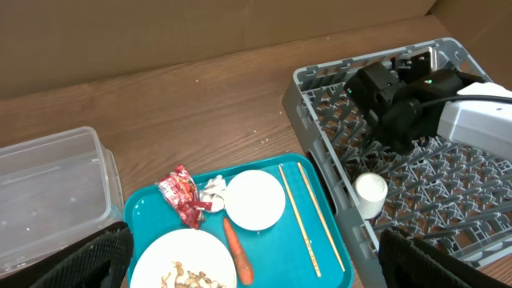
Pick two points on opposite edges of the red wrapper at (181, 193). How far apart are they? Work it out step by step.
Real span ≈ 11.6 cm
Endpoints: (168, 175), (202, 220)
Apparent span = √((202 - 168)² + (220 - 175)²) = 56 px
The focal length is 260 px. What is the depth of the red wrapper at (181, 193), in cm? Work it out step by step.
Depth = focal length · real span / apparent span = 260 · 11.6 / 56 = 53.9 cm
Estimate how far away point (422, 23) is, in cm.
87.3
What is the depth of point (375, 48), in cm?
79.9
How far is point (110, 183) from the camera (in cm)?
46.1
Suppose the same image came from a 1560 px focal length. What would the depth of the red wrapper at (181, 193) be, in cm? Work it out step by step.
Depth = focal length · real span / apparent span = 1560 · 11.6 / 56 = 323.1 cm
